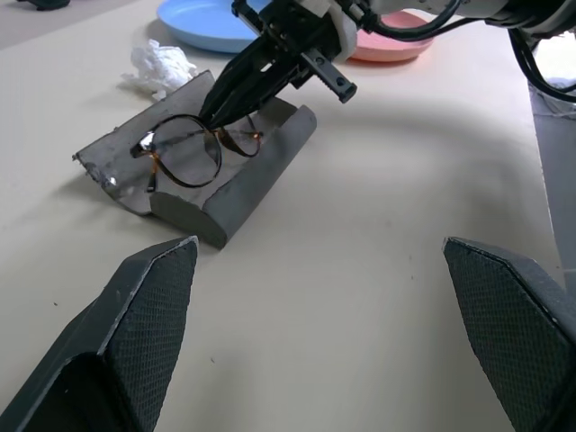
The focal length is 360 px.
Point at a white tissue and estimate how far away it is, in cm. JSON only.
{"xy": [165, 67], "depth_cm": 33.9}
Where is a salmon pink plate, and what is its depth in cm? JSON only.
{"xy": [405, 51], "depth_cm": 45.0}
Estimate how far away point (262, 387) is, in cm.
16.9
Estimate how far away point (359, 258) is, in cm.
23.3
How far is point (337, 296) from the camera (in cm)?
21.1
